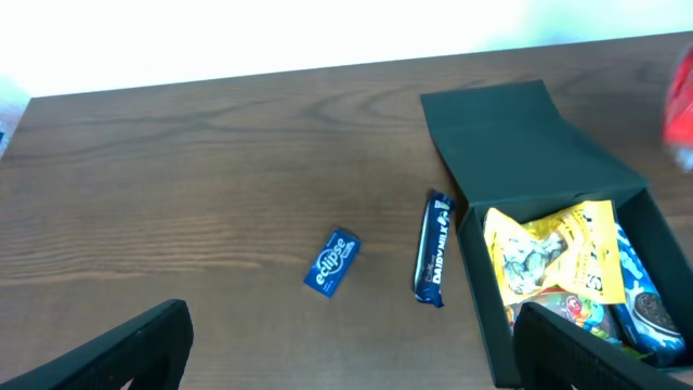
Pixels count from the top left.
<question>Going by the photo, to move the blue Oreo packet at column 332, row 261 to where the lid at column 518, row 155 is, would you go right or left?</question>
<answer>Right.</answer>
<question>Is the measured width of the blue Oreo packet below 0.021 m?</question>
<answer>No.</answer>
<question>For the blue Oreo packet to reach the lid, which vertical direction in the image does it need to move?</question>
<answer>Up.</answer>
